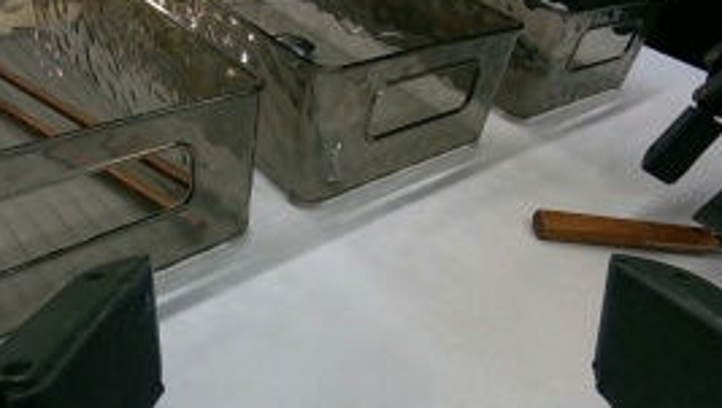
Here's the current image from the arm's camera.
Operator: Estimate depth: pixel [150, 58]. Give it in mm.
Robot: 289
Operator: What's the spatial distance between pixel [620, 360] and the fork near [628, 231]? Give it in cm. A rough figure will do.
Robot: 24
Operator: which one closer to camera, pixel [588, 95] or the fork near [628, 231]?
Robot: fork near [628, 231]
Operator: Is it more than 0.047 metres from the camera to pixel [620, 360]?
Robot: Yes
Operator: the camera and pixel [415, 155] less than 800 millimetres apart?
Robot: Yes
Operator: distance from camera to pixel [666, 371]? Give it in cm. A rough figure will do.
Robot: 8
